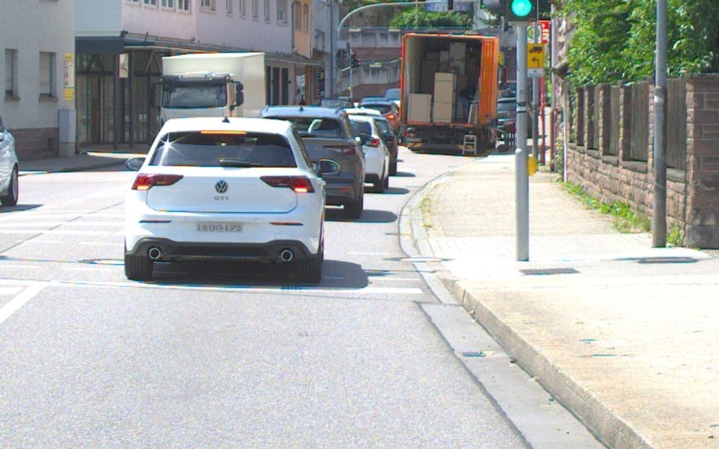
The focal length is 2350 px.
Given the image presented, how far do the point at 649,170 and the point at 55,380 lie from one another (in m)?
18.2

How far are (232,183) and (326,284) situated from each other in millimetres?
1365

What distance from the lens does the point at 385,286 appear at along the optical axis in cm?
2044

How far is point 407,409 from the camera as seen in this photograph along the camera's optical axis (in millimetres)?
12300

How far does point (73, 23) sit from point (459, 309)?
166 ft

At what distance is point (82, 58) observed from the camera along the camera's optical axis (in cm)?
6891

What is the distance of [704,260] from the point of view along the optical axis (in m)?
22.7

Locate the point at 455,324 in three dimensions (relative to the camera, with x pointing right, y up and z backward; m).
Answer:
(0.70, -0.73, -17.33)

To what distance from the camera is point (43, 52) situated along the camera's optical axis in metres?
65.1

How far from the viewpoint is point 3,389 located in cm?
1277

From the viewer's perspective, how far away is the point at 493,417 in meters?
12.1

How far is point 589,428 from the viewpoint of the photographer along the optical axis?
11765 millimetres

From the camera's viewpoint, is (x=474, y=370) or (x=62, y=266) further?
(x=62, y=266)

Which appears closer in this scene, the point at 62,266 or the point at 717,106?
the point at 62,266

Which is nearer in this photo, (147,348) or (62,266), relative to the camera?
(147,348)

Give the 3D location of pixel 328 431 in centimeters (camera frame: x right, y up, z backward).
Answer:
(-15, -100, -1139)

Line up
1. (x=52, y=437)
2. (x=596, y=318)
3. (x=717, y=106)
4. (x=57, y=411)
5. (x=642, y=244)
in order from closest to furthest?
(x=52, y=437) < (x=57, y=411) < (x=596, y=318) < (x=717, y=106) < (x=642, y=244)

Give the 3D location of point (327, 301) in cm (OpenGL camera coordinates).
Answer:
(-25, -61, -1878)

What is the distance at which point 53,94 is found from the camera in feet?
217

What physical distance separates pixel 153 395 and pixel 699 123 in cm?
1446

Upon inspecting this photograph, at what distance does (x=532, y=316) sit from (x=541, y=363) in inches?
74.6

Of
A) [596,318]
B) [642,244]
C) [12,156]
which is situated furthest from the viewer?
[12,156]

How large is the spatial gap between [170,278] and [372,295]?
6.38ft
